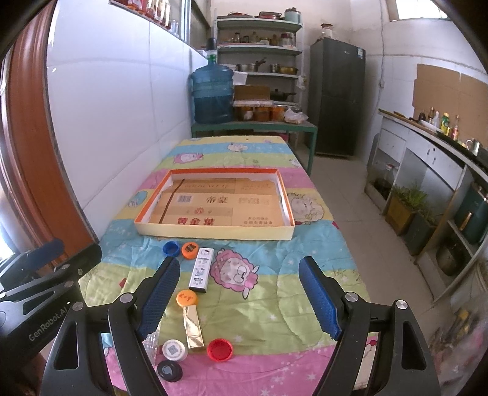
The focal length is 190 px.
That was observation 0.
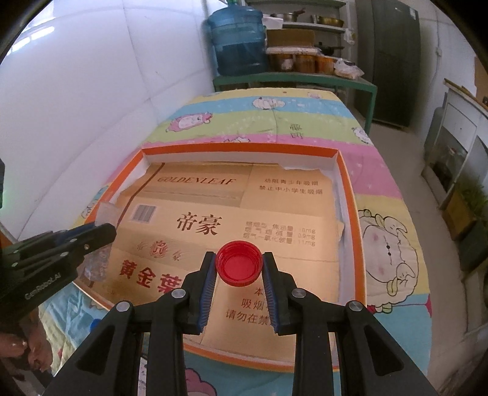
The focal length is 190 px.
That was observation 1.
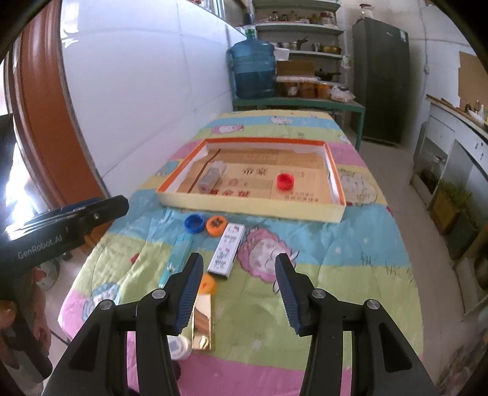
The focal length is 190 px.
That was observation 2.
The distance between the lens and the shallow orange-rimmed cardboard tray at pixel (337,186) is 10.8 inches.
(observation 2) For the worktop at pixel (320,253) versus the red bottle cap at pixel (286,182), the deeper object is the red bottle cap.
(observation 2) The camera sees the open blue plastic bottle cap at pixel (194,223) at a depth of 10.9 inches.
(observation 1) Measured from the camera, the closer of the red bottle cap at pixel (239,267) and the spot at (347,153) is the red bottle cap at pixel (239,267).
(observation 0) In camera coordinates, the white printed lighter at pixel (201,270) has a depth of 10.6 inches.
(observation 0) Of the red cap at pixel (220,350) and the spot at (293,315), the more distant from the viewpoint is the spot at (293,315).
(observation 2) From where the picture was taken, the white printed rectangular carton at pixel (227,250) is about 8.8 inches away.
